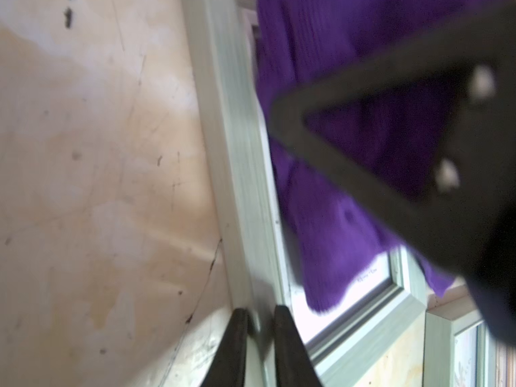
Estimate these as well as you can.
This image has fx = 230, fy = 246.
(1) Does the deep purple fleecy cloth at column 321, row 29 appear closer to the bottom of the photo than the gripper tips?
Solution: No.
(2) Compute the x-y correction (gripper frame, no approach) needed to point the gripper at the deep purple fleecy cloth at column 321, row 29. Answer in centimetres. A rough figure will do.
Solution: Move 2 cm right and 10 cm up.
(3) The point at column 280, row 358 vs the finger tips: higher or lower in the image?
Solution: In the image, the point at column 280, row 358 appears lower than the finger tips.
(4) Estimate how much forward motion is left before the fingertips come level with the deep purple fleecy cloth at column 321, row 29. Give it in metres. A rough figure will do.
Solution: 0.03 m.
